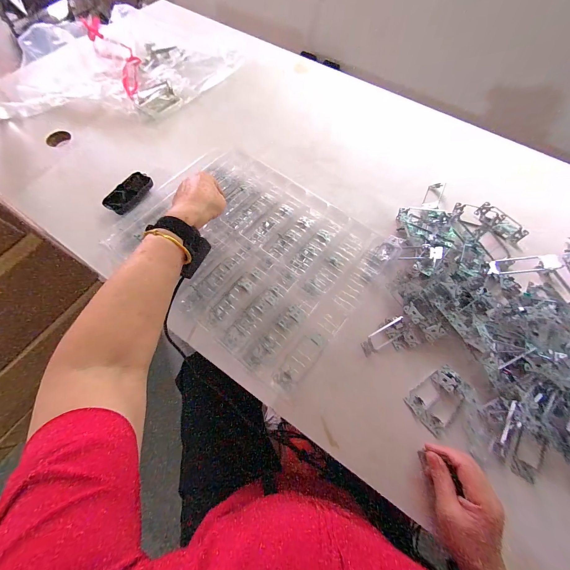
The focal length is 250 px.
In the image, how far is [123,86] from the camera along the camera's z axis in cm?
67.8

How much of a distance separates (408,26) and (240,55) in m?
1.077

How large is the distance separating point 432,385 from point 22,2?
2.906 meters

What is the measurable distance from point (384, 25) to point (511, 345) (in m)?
1.706

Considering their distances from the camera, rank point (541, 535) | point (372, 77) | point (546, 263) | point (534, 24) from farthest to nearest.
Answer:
1. point (372, 77)
2. point (534, 24)
3. point (546, 263)
4. point (541, 535)

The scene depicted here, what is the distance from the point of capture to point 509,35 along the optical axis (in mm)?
1111

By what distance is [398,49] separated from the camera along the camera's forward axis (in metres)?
1.352

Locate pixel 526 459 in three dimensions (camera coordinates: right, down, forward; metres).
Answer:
(0.359, 0.260, 0.369)

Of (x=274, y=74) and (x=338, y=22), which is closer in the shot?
(x=274, y=74)

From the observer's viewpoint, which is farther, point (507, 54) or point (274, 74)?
point (507, 54)

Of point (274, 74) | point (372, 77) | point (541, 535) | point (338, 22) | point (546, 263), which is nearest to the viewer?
point (541, 535)

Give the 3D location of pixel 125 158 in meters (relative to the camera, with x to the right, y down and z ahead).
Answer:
(-0.404, -0.322, 0.627)

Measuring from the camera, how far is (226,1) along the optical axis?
5.386 ft

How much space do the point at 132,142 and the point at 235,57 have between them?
17.09 inches

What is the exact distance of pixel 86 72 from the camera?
73.8cm

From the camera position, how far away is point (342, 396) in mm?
411

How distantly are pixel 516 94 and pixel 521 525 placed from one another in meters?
1.904

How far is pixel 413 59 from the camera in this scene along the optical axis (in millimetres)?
1342

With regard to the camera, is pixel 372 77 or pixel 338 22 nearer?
pixel 338 22

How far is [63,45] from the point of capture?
0.695 m

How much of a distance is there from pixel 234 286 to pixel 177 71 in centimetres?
72.8

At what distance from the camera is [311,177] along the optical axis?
2.017 feet

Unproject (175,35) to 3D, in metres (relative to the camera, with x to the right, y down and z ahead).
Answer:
(-0.343, -0.786, 0.779)
